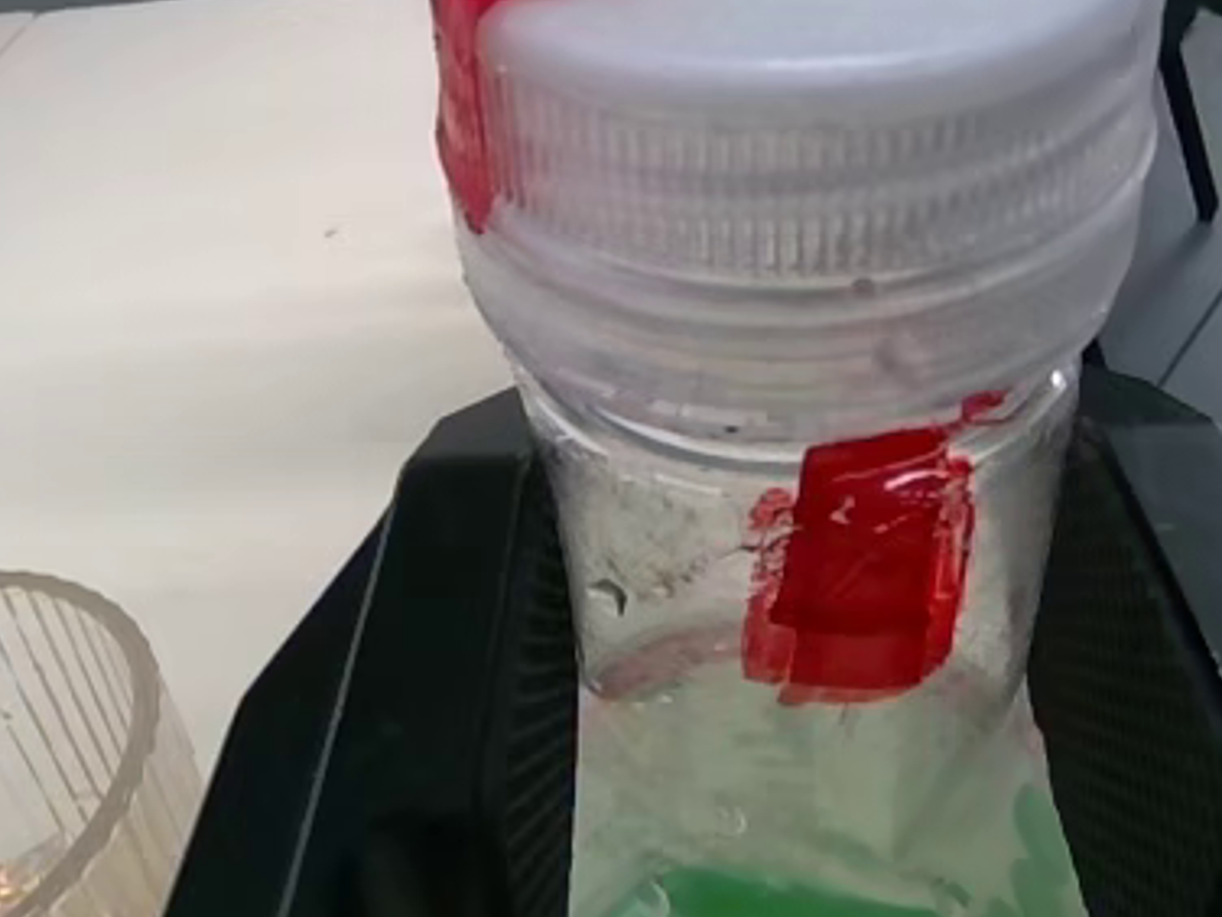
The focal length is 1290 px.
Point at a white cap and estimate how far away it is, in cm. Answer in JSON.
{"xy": [817, 154], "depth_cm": 5.6}
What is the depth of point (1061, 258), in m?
0.063
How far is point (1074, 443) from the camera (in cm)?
7.5
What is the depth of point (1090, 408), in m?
0.075
